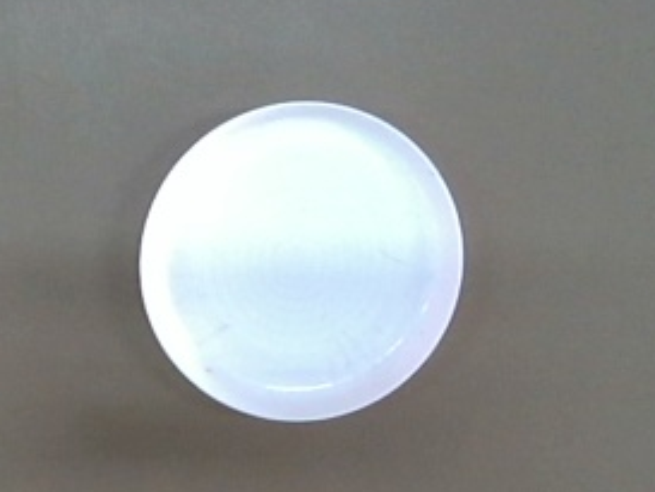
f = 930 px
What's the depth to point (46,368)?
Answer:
approx. 544 millimeters
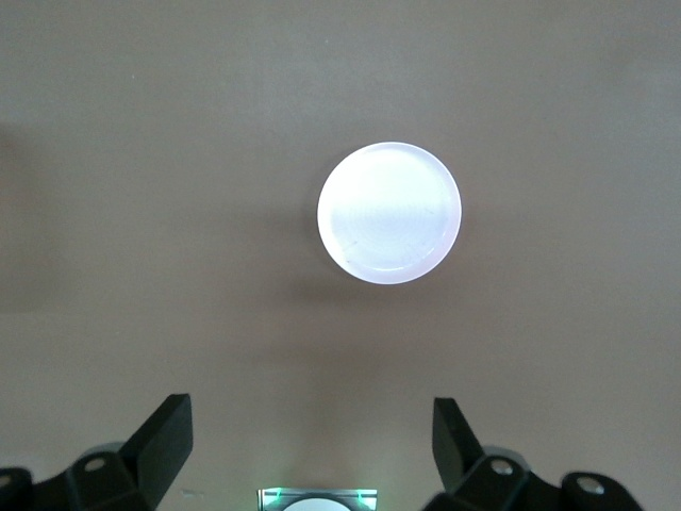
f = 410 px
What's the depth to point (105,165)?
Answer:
approx. 531 millimeters
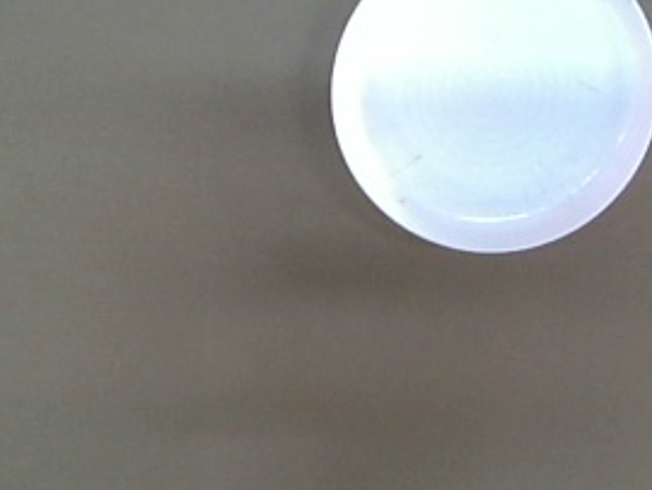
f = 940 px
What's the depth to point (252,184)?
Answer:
approx. 564 millimeters
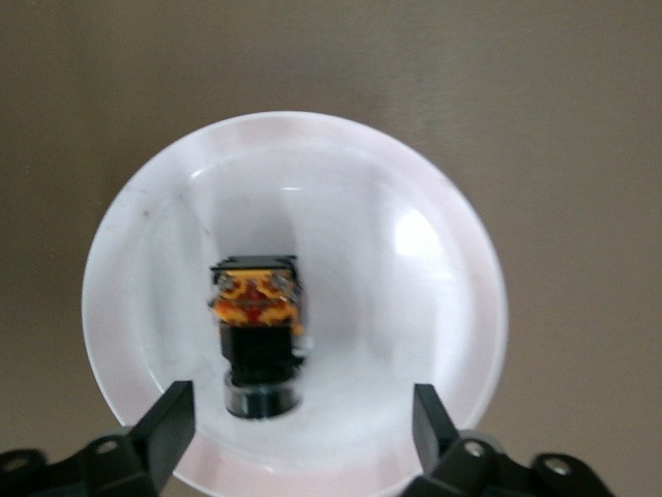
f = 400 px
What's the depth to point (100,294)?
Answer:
approx. 179 millimeters
